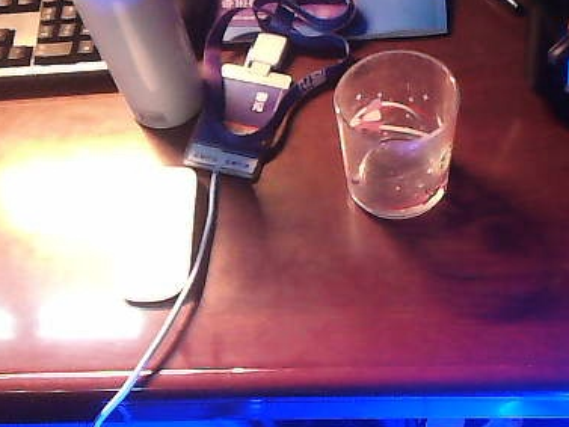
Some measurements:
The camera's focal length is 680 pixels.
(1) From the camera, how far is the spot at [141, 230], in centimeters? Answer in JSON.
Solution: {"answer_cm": 50.9}
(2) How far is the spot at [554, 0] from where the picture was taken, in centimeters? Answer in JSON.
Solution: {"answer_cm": 42.4}
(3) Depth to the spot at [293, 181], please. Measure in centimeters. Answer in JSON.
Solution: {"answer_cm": 52.1}
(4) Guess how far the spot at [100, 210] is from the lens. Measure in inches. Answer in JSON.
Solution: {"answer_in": 21.0}
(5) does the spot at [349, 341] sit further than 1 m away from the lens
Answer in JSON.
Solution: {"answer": false}
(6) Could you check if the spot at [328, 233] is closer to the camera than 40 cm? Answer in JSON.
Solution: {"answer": false}
